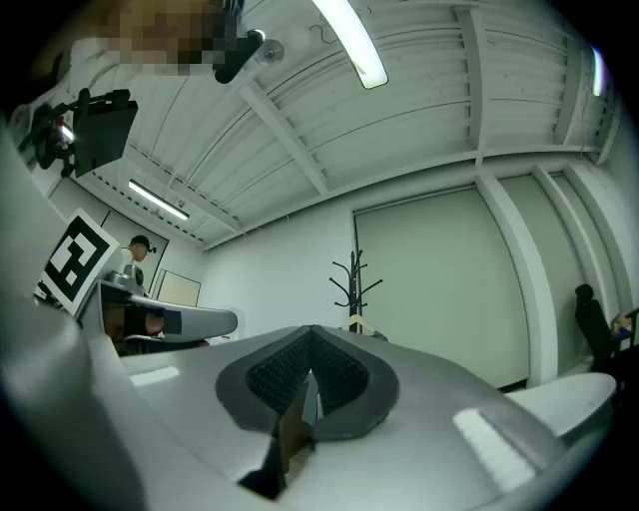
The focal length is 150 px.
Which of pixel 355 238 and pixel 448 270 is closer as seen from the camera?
pixel 448 270

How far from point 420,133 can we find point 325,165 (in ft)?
3.891

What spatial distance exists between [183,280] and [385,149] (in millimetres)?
4980

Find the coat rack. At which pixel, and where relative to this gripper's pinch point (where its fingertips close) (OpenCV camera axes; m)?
[354, 284], offset (0.273, 0.184, 0.965)

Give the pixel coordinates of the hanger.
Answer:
(359,321)

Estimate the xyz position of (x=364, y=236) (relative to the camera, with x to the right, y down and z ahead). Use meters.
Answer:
(0.569, -0.205, 1.797)

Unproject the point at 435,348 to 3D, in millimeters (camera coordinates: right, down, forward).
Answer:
(990, 815, 953)

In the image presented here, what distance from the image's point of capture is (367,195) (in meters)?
1.817

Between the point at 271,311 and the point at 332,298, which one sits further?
the point at 271,311

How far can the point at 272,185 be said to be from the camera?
2088 mm

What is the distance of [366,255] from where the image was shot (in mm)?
1680

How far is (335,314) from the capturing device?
4.596 ft

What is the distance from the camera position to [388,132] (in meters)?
1.284

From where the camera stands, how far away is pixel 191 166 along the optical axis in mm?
1665

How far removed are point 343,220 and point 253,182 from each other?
1459 millimetres

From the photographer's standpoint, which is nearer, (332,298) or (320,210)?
(332,298)

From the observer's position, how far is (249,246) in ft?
9.193

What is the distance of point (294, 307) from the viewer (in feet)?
5.561

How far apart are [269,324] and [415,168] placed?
8.627 ft
